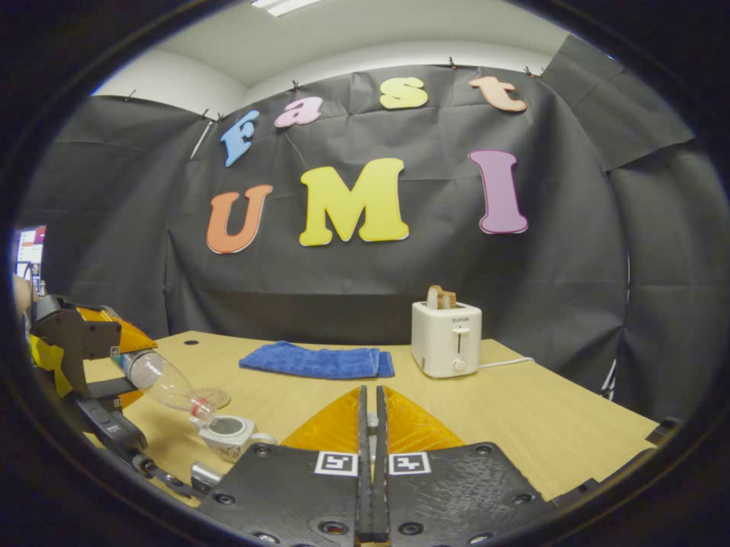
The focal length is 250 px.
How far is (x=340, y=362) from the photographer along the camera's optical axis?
54.8 centimetres

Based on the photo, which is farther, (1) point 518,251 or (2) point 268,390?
(1) point 518,251

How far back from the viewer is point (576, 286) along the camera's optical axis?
547 mm

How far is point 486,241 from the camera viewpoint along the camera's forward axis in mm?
650

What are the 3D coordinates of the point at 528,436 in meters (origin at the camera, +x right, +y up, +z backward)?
(0.222, -0.254, -0.202)

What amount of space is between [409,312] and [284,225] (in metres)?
0.55

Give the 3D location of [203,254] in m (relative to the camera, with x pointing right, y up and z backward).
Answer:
(-0.699, 0.098, -0.887)

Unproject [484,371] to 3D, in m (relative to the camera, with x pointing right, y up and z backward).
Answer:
(0.273, -0.256, -0.469)

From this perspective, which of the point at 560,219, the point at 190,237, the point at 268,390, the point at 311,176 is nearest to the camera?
the point at 268,390

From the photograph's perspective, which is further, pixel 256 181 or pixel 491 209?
pixel 256 181

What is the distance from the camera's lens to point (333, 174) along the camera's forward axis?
0.81 metres

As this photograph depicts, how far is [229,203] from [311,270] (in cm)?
55.6

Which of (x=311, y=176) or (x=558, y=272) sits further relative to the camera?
(x=311, y=176)

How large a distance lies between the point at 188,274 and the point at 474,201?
3.827 feet

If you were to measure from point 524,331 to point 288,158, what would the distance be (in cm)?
113.9

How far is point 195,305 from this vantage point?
896mm

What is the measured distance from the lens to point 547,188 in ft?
1.87

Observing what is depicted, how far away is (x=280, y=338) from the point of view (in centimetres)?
79.0

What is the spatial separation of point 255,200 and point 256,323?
54.5 centimetres

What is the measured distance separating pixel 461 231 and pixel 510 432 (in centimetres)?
60.0

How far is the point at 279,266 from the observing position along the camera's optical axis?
2.650ft

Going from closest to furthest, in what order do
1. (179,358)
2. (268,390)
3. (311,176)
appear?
(268,390) < (179,358) < (311,176)

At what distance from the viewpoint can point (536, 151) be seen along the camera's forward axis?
1.880ft
